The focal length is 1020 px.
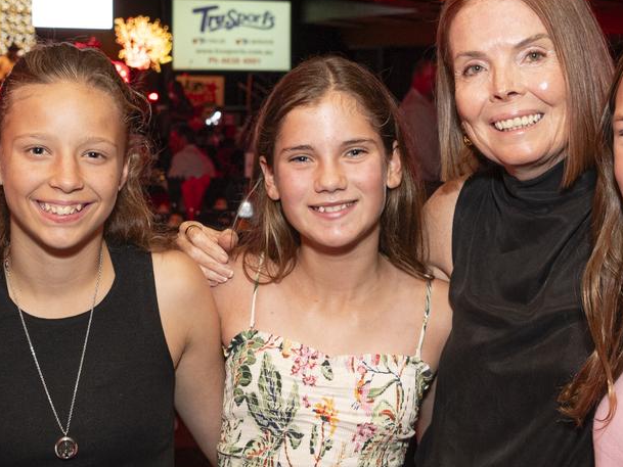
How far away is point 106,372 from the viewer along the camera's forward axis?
190cm

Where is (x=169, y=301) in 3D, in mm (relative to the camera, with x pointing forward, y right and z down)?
(2005, -282, 136)

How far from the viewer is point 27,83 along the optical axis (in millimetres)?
1888

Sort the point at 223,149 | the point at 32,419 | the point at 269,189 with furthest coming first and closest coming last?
the point at 223,149 > the point at 269,189 > the point at 32,419

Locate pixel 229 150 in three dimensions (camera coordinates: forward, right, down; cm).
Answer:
(969, -78, -79)

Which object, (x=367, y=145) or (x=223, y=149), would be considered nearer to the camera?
(x=367, y=145)

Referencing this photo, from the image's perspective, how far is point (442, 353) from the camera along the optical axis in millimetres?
2100

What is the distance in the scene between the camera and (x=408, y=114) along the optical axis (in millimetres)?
7773

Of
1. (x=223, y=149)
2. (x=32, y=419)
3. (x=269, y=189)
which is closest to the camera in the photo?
(x=32, y=419)

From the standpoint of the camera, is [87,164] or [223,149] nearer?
[87,164]

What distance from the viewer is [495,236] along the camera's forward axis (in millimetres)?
2046

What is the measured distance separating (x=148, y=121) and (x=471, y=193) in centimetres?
71

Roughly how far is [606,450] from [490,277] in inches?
18.9

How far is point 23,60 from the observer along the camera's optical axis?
1941 millimetres

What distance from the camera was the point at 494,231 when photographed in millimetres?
2058

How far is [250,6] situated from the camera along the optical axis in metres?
17.7

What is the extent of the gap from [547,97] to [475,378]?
1.78 ft

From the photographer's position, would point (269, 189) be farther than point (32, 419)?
Yes

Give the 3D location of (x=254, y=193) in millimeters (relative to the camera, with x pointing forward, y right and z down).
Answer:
(2333, -132, -91)

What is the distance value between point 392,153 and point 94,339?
2.41ft

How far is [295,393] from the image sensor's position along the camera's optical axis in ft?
6.66

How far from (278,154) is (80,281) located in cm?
48

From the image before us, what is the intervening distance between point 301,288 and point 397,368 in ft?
0.93
